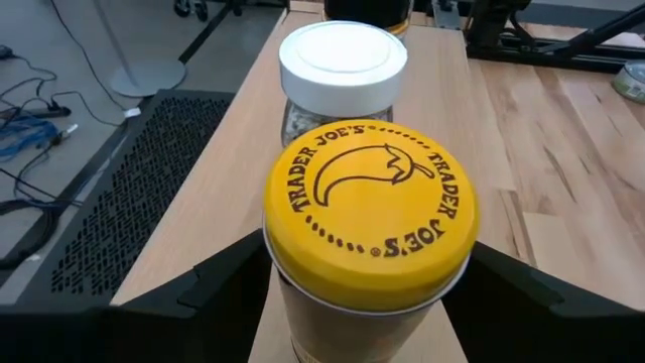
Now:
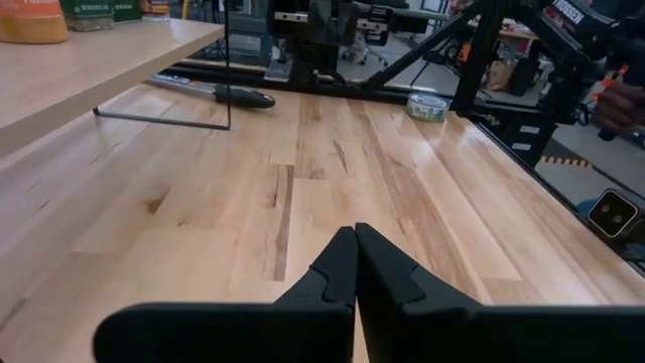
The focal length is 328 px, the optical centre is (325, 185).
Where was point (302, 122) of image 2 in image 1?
[499, 115]
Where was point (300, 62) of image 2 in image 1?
[488, 23]
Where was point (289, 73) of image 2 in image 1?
[465, 32]
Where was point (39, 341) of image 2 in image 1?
out of view
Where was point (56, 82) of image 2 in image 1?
hidden
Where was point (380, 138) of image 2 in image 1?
[595, 140]
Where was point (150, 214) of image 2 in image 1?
hidden
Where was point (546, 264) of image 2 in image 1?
out of view
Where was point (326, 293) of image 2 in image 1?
on the gripper
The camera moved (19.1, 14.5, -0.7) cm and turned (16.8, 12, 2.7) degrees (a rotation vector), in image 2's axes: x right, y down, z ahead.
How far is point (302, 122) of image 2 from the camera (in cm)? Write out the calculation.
Same point in image 1: (499, 115)
Lens distortion: small
Without the rotation = (499, 115) rotated by (-16.8, -12, -2.7) degrees = (415, 208)
Disparity in x = 415 - 302 = 113 px
Pixels from centre = 415 - 325 = 90 px
Depth = (focal length · move right - pixels from centre · move ahead) / disparity = (328 · 19.1 - 90 · (-0.7)) / 113 = (6264.8 - (-63)) / 113 = 6327.8 / 113 = 56.0 cm
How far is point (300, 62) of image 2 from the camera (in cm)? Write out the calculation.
Same point in image 1: (488, 23)
Lens distortion: small
Without the rotation = (488, 23) rotated by (-16.8, -12, -2.7) degrees = (394, 133)
Disparity in x = 394 - 300 = 94 px
Pixels from centre = 394 - 325 = 69 px
Depth = (focal length · move right - pixels from centre · move ahead) / disparity = (328 · 19.1 - 69 · (-0.7)) / 94 = (6264.8 - (-48.3)) / 94 = 6313.1 / 94 = 67.2 cm
